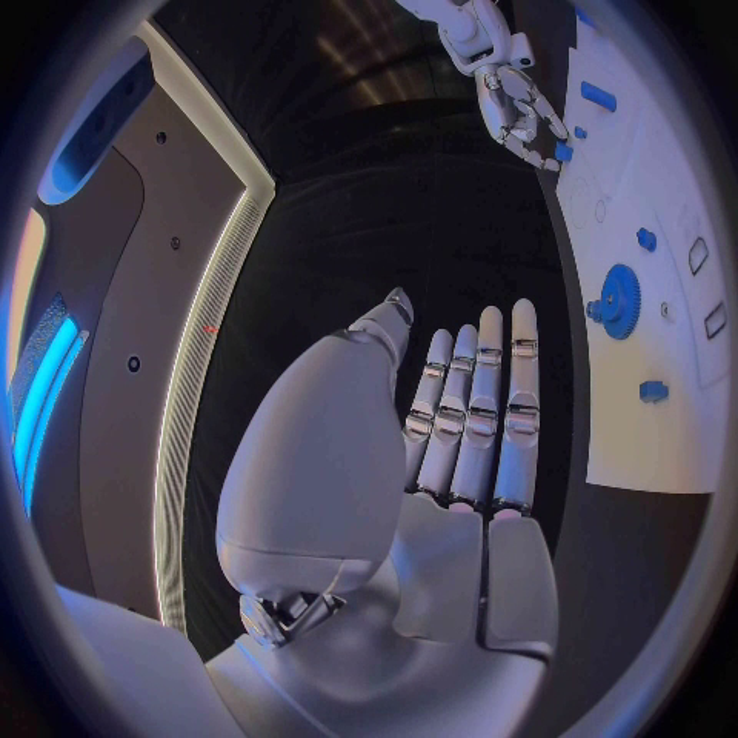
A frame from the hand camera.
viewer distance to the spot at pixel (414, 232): 774 millimeters
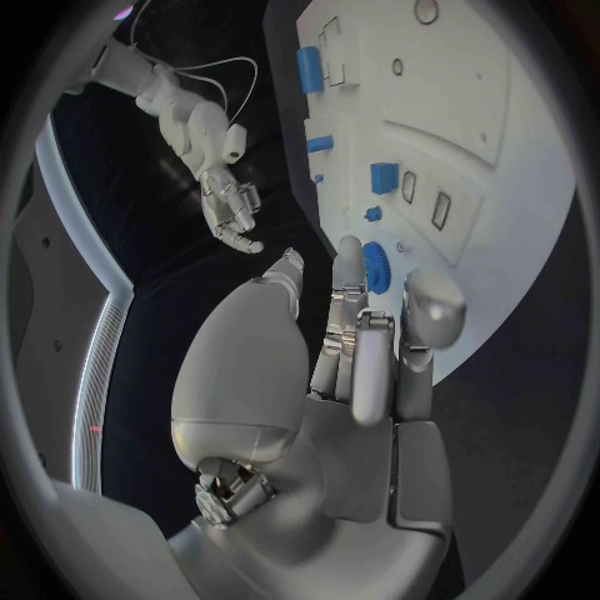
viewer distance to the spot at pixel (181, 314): 866 millimeters
